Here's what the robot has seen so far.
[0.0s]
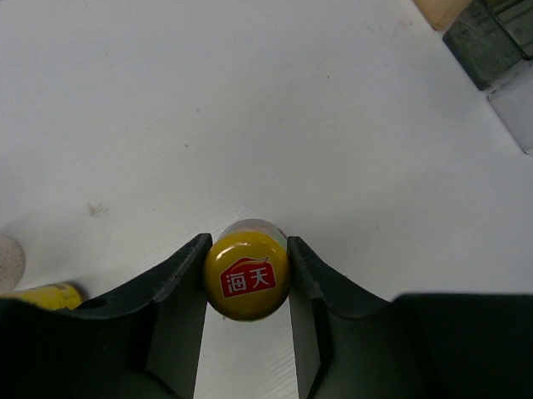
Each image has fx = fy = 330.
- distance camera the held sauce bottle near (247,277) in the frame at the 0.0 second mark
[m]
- Roughly 0.118 meters
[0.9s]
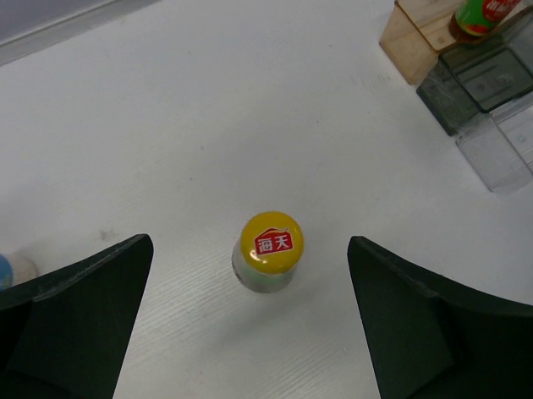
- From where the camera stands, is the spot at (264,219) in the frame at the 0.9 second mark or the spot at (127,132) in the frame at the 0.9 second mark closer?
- The spot at (264,219) in the frame at the 0.9 second mark
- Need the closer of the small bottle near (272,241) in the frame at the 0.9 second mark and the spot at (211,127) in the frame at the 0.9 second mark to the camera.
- The small bottle near (272,241) in the frame at the 0.9 second mark
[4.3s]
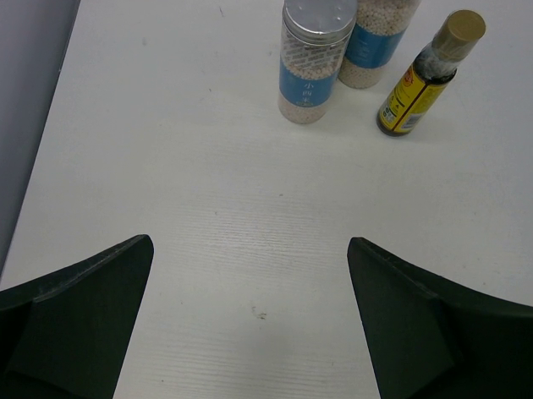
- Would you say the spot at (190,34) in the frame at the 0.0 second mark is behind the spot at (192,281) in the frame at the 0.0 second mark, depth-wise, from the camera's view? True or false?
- True
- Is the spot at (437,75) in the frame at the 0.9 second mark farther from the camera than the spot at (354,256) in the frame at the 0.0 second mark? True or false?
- True
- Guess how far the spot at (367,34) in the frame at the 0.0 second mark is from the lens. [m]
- Roughly 0.352 meters
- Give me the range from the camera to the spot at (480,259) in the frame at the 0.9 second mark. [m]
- Roughly 0.355 meters
